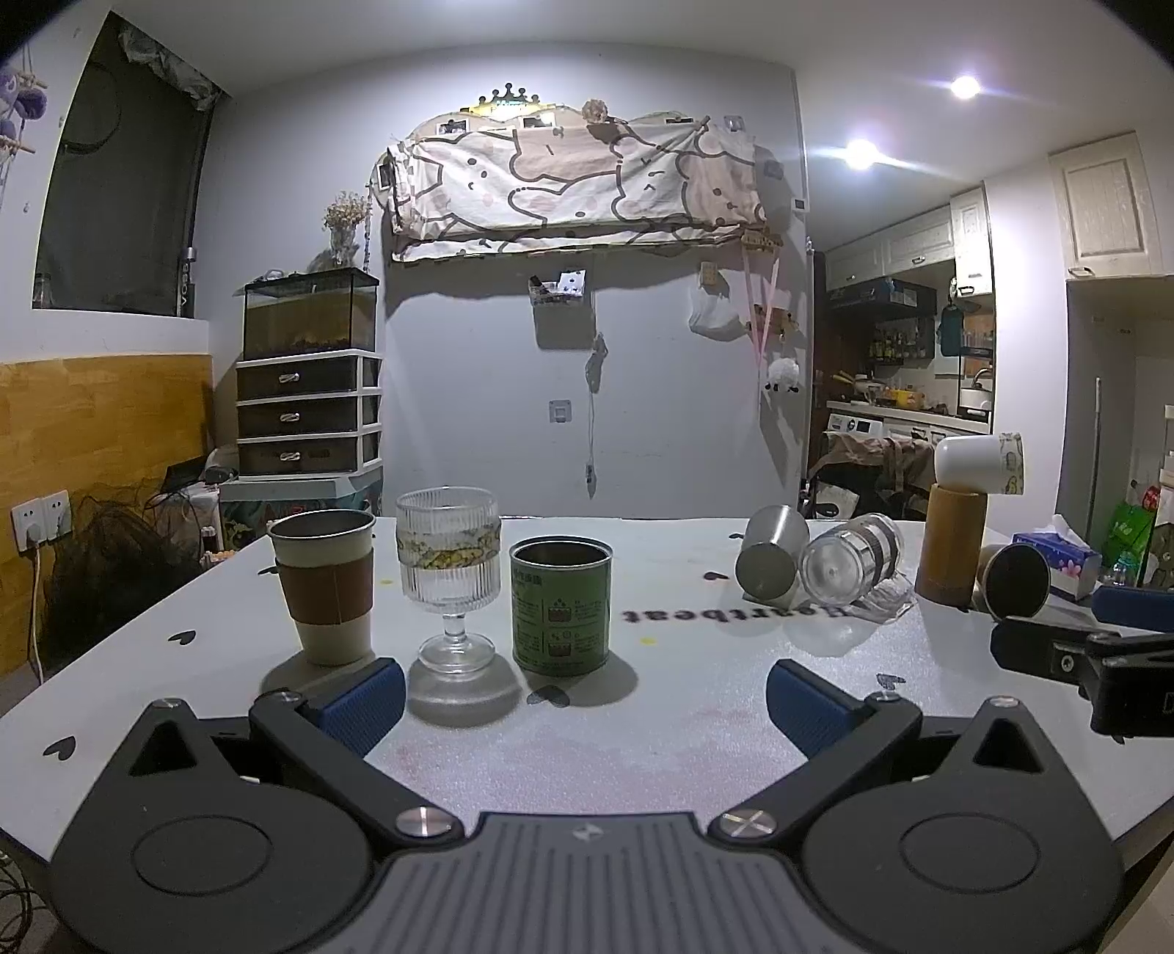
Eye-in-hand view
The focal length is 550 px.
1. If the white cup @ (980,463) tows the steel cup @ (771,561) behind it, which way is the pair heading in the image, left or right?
Right.
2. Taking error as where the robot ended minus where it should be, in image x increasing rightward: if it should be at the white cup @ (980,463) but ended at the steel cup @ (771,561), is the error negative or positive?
Negative.
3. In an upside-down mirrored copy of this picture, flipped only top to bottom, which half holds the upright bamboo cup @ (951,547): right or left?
Right.
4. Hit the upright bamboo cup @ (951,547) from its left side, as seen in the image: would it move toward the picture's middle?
No.
